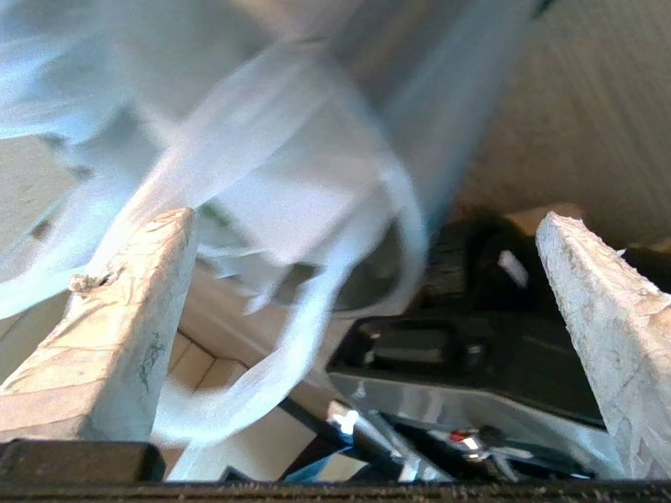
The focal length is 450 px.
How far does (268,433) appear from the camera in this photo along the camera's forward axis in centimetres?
234.9

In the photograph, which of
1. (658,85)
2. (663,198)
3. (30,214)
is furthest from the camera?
(30,214)

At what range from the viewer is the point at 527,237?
1.741 feet

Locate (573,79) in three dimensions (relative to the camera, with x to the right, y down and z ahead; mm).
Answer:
(200, -144, 380)

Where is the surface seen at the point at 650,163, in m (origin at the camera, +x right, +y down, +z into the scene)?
(0.283, -0.079, 0.405)

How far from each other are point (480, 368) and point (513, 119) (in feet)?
0.777

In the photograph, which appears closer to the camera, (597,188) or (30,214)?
(597,188)

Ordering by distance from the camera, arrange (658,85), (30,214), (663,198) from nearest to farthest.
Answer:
(658,85) < (663,198) < (30,214)

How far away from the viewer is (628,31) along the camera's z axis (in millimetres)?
334

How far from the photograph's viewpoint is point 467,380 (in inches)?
15.42

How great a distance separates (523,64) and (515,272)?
0.222m

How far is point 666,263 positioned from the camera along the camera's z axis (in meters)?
0.476

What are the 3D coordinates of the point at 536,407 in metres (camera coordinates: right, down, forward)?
(0.155, 0.121, 0.349)

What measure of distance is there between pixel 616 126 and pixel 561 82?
0.063 m

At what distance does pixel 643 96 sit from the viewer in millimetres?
365

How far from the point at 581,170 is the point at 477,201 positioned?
12.6cm

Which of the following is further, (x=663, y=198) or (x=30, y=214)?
(x=30, y=214)

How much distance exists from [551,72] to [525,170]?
0.379 ft

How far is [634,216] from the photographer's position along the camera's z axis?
0.457 meters

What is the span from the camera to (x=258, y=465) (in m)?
2.300

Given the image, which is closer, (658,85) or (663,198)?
(658,85)

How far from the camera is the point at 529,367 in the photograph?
0.371 metres

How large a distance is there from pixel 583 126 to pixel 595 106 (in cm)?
2.2
